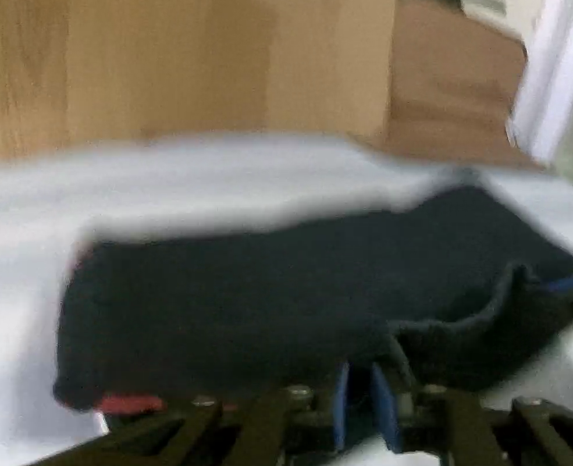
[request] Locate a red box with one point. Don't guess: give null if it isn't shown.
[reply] null
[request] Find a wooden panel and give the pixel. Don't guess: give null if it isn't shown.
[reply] <121, 14>
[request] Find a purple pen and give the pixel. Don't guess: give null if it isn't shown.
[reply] null
